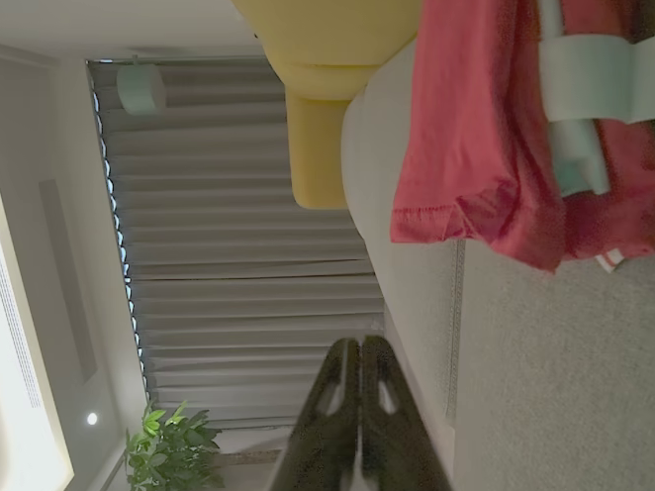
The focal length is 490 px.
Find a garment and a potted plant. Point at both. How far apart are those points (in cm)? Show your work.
Garment: pixel (476, 193), depth ~ 17.3 cm
Potted plant: pixel (172, 448), depth ~ 337.5 cm
Offset across the image ~ 164.7 cm
Depth offset = 337.5 - 17.3 = 320.2 cm
Total distance = sqrt(offset across the image**2 + depth offset**2) = sqrt(164.7**2 + 320.2**2) = 360.1 cm
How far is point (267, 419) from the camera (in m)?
4.27
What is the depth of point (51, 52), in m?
2.90
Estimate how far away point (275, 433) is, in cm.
421.9
